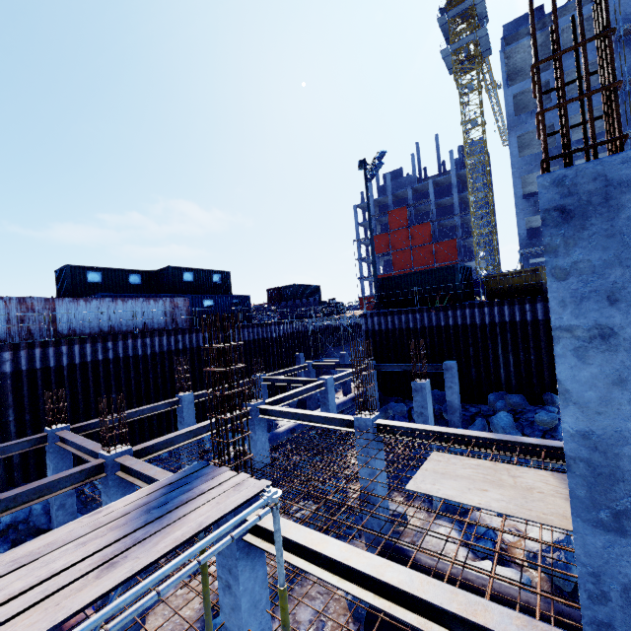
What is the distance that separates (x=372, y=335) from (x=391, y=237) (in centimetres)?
4321

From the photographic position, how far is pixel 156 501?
11.2 feet

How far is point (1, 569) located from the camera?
2.57 m

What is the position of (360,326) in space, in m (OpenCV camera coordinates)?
(6.80, 1.72, 47.84)

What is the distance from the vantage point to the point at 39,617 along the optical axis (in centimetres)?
208

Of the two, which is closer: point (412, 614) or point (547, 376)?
point (412, 614)

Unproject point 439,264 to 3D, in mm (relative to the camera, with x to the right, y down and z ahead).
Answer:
(21999, -9028, 56094)

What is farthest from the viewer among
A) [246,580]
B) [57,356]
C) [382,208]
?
[382,208]

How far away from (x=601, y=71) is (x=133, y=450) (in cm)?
1125

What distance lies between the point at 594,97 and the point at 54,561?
41115 mm

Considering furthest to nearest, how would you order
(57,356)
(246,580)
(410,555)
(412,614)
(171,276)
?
1. (171,276)
2. (57,356)
3. (410,555)
4. (246,580)
5. (412,614)

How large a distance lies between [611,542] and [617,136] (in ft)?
10.0

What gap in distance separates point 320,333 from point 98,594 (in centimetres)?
3727

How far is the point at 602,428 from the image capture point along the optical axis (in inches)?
95.2

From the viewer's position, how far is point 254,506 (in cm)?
322

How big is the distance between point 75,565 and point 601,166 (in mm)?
5179

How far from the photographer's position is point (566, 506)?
15.4ft

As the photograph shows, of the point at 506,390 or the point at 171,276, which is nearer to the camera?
the point at 506,390

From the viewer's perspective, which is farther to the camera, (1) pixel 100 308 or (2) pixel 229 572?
(1) pixel 100 308

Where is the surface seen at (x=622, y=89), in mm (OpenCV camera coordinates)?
(25036, -18445, 25719)

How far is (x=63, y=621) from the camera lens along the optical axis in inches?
80.8

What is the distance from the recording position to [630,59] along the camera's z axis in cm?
2555

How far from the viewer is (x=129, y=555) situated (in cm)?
263
